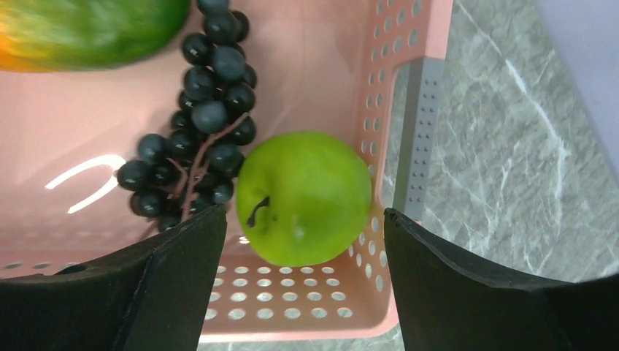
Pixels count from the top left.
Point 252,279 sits 20.4 cm from the camera.
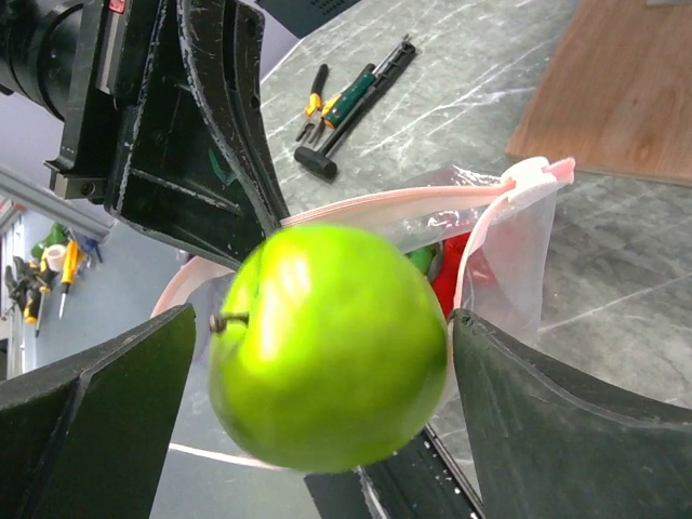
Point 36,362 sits 78.2 cm from the camera.
